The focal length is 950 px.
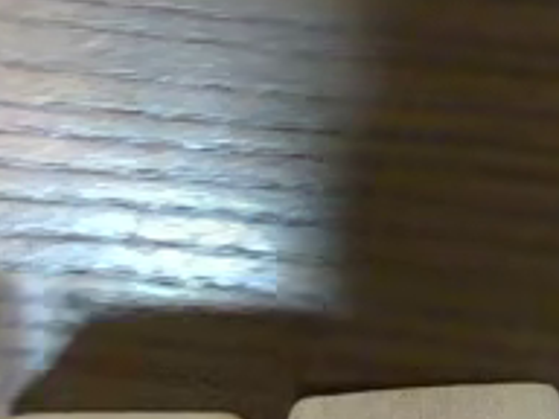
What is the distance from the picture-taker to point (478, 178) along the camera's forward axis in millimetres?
96

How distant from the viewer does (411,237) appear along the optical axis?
9.9 cm

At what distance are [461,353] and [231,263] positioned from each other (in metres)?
0.03

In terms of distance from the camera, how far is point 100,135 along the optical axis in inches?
4.04

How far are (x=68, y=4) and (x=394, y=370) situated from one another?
0.168 feet

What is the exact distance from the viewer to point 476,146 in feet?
0.31

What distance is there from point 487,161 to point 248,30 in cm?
2.8

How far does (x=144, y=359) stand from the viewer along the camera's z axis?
0.356 ft

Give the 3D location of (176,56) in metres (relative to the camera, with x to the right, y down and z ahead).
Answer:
(-0.010, -0.015, 0.099)

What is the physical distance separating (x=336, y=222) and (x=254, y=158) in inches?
0.43

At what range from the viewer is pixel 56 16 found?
100 millimetres

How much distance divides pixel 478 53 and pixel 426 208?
1.7 centimetres

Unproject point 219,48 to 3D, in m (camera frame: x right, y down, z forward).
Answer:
(-0.006, -0.016, 0.097)

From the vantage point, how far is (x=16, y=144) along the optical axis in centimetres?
10.4

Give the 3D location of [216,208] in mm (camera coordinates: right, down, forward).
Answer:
(-6, 0, 102)

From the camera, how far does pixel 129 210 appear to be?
104 millimetres

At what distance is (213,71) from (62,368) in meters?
0.04

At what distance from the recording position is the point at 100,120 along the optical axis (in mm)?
102
